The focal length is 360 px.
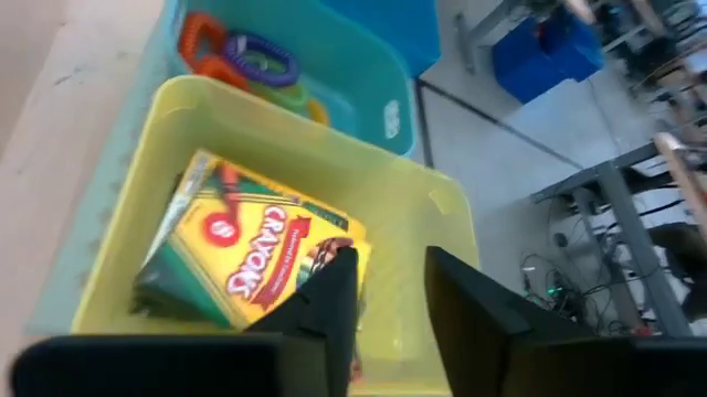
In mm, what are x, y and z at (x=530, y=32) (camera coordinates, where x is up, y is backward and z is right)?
(1350, -2837, 1412)

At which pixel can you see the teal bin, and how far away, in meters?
(376,76), 0.284 meters

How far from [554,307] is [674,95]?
14.498ft

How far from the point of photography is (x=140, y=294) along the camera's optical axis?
0.153 m

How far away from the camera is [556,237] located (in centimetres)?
255.7

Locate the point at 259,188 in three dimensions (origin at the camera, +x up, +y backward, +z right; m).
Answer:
(0.007, -0.191, -0.051)

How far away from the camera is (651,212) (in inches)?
102.29

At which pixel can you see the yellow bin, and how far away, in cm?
(442,210), 24.7 cm

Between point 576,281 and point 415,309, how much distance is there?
2.702m

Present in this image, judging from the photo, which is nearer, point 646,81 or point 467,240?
point 467,240

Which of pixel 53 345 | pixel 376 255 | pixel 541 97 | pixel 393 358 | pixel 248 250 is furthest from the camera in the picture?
pixel 541 97

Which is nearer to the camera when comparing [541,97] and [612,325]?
[612,325]

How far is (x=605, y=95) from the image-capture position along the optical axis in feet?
15.725

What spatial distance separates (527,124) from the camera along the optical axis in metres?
3.016

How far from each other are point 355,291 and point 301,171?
0.443 feet

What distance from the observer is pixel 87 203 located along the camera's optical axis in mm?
173

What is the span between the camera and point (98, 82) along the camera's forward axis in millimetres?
331

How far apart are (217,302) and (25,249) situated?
0.201 m

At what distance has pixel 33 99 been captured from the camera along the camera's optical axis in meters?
0.295
